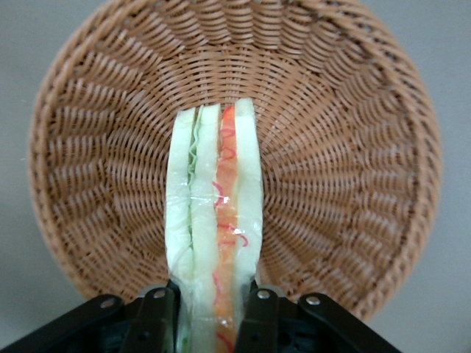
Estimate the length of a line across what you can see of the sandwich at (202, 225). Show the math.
Real span ≈ 4.9 cm
Edge pixels: (165, 225), (262, 225)
Apparent span = 262 − 165 = 97 px
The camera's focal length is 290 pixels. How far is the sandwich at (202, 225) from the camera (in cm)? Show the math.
Distance from the camera = focal length × real span ÷ apparent span = 290 × 4.9 ÷ 97 = 14.6 cm
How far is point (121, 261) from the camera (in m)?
0.254
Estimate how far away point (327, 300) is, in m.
0.111
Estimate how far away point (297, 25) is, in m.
0.188
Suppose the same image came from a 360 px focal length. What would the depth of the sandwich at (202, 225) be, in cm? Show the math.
Distance from the camera = focal length × real span ÷ apparent span = 360 × 4.9 ÷ 97 = 18.2 cm
